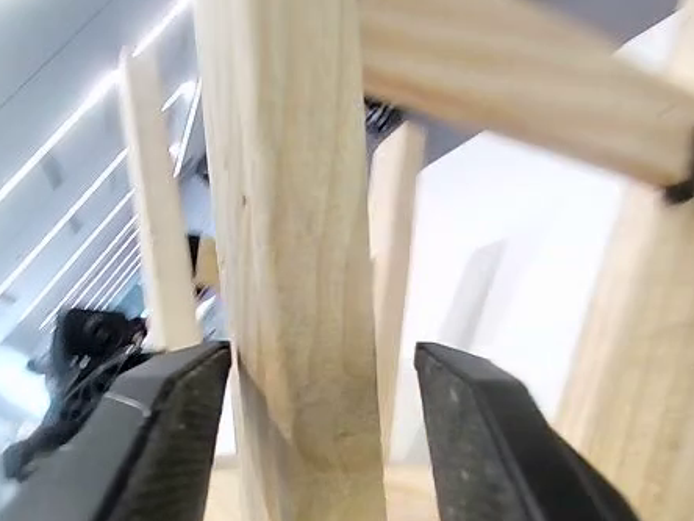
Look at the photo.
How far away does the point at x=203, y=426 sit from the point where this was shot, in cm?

7.7

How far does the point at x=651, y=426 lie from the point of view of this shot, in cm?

13.1

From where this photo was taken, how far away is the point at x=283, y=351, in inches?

3.5

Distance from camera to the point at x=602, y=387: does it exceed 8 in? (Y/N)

N

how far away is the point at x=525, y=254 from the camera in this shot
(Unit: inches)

13.0

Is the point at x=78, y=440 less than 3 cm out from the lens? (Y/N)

N

